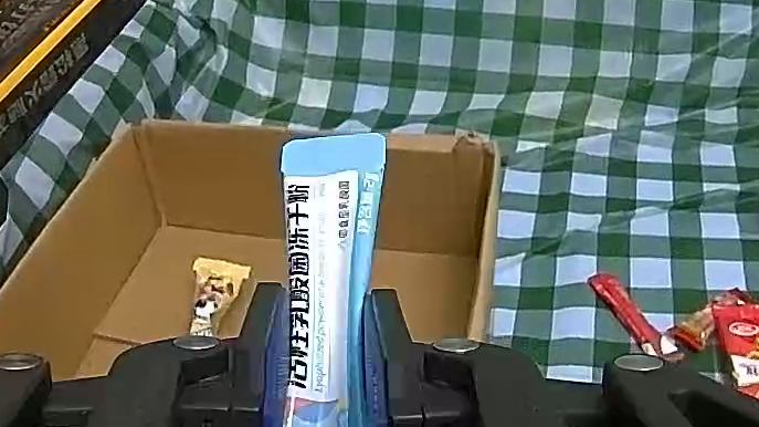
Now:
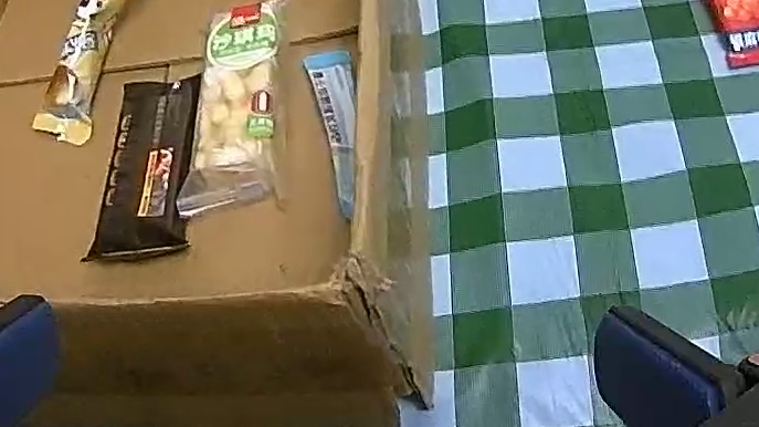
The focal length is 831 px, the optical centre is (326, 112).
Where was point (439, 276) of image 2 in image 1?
out of view
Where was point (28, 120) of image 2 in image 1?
hidden
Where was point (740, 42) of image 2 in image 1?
out of view
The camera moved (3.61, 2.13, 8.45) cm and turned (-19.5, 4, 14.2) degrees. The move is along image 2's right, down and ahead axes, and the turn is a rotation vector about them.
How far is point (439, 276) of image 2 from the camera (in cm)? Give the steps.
Same point in image 1: out of view, so can't triangulate
Depth by eye ≈ 37.4 cm
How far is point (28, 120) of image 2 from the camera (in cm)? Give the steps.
Same point in image 1: hidden, so can't triangulate
Depth by eye ≈ 46.6 cm
